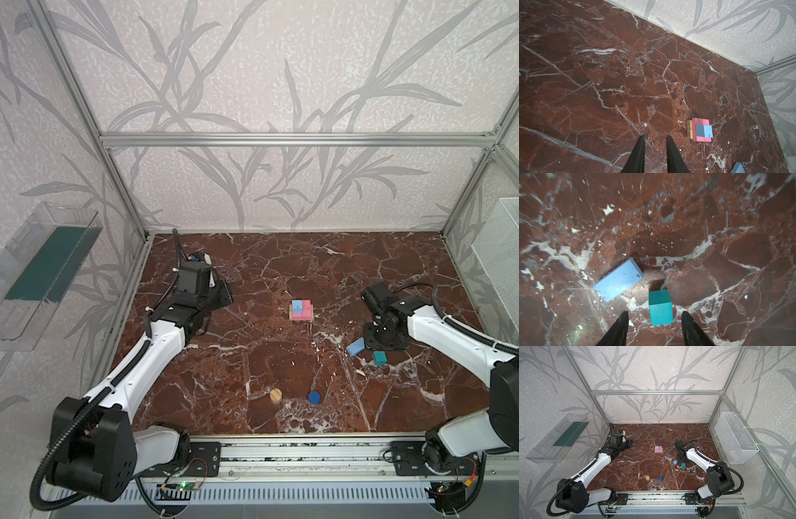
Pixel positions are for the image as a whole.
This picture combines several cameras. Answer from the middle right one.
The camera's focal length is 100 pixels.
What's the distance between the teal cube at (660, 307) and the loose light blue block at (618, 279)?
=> Roughly 6.4 cm in a straight line.
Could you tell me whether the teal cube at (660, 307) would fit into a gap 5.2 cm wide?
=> Yes
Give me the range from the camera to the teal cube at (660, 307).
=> Looks like 12.5 cm.
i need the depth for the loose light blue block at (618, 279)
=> Approximately 12.8 cm.
